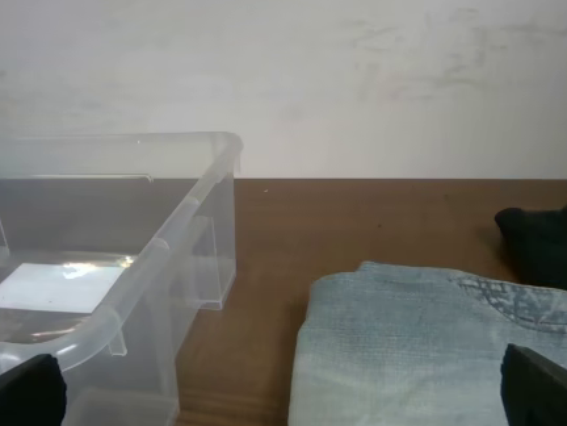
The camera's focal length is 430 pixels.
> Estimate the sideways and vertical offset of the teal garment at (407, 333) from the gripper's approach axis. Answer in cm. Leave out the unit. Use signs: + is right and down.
9.0, 10.7
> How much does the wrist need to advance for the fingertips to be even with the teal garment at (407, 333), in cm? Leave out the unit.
14.6
